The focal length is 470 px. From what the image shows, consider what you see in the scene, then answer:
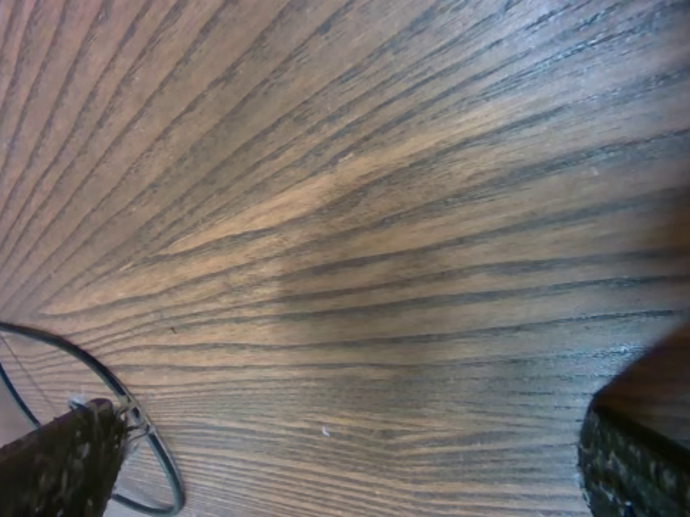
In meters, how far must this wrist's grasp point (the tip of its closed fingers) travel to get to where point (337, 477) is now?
0.074

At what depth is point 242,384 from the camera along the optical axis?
16.5 centimetres

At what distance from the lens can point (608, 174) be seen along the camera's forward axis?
7.4 centimetres

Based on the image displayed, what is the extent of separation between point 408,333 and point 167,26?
0.311ft

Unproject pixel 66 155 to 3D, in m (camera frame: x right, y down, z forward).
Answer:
(-0.098, -0.036, 0.166)

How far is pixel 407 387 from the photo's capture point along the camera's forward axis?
121 millimetres

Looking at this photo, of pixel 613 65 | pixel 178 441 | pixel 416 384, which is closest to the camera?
pixel 613 65

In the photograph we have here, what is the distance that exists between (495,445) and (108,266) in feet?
0.500

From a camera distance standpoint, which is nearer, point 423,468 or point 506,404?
point 506,404

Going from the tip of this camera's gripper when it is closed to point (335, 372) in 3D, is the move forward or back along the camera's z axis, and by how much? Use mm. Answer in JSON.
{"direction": "forward", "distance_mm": 39}

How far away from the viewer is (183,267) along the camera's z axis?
0.507 ft

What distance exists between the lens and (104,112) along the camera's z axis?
0.143 meters

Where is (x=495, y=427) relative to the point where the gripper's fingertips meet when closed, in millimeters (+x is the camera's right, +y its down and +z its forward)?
(33, 6, 15)

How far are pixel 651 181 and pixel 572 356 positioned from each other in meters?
0.038

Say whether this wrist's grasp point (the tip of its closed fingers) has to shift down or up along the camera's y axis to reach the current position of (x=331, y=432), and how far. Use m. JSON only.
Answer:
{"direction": "down", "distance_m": 0.021}

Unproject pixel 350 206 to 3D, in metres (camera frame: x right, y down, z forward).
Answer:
(0.001, -0.012, 0.106)

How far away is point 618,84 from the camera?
0.068 metres

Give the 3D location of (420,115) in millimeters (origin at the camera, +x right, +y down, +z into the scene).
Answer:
(14, -27, 88)

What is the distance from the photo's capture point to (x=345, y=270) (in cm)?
11.5

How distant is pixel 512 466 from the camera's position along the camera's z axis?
0.368 ft

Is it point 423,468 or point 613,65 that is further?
point 423,468

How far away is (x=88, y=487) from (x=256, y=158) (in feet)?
0.250

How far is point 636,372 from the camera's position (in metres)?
0.085

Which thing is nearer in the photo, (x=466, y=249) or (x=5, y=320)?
(x=466, y=249)

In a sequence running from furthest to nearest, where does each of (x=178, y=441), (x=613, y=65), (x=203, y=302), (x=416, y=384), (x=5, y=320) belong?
(x=5, y=320), (x=178, y=441), (x=203, y=302), (x=416, y=384), (x=613, y=65)

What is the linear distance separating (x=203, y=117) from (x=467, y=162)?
0.231 ft

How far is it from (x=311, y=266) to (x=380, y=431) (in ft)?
0.174
